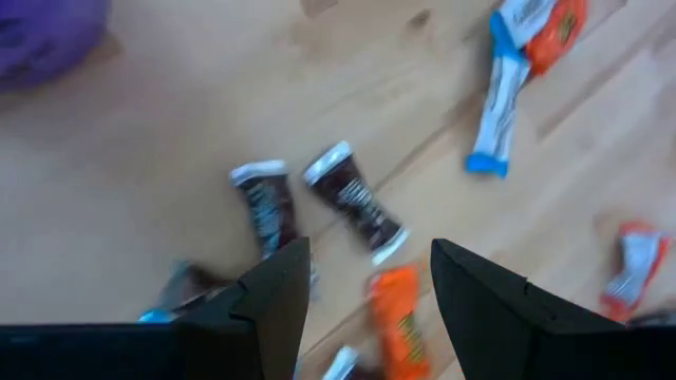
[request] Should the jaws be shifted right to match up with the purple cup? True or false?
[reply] false
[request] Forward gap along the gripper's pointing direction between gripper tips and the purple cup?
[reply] around 4.2 cm
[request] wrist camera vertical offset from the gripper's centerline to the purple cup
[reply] up 6.9 cm
